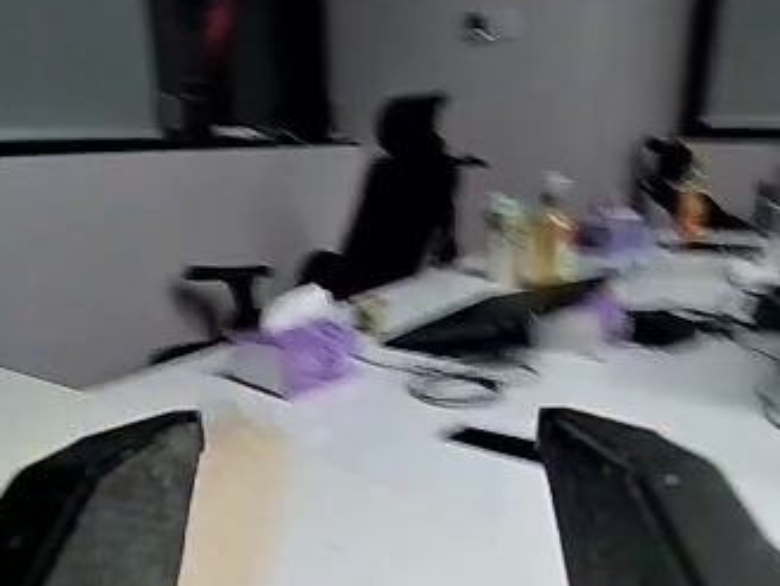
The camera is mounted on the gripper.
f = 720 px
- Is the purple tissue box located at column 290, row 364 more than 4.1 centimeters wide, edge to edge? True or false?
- True.
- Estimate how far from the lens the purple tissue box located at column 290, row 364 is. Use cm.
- 74.9 centimeters.
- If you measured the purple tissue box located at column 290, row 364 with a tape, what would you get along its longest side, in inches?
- 5.6 inches.
